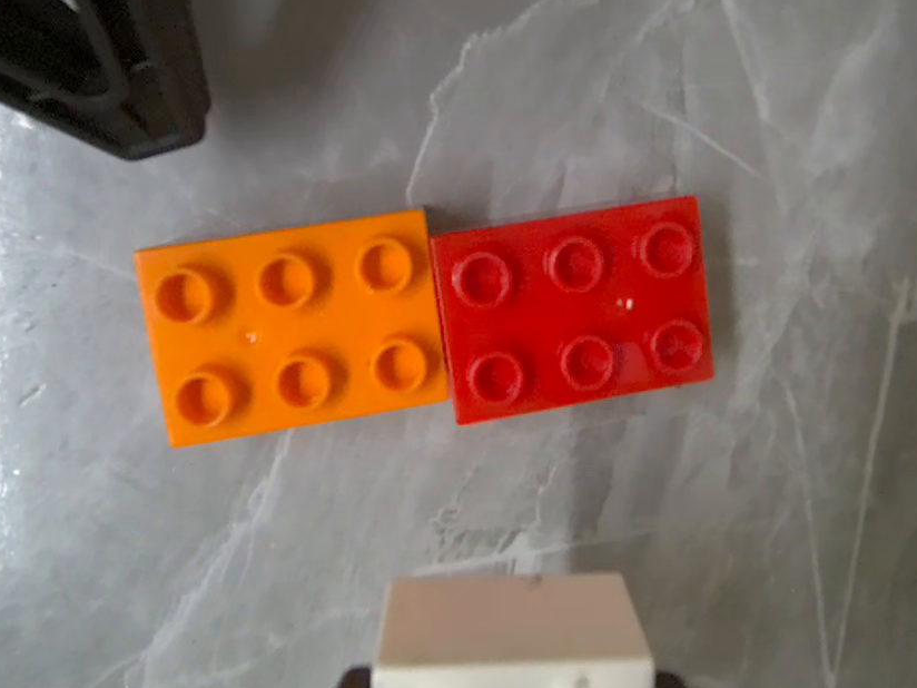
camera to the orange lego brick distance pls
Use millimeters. 126 mm.
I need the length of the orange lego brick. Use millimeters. 47 mm.
